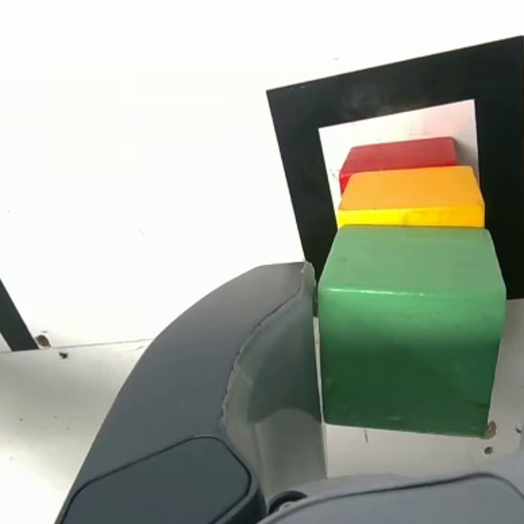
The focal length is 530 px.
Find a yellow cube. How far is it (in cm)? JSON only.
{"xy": [424, 195], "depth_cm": 15.0}
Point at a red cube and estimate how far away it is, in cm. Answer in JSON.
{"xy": [430, 153], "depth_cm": 19.0}
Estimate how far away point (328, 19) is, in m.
0.19
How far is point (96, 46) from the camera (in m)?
0.21
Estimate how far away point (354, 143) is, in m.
0.21
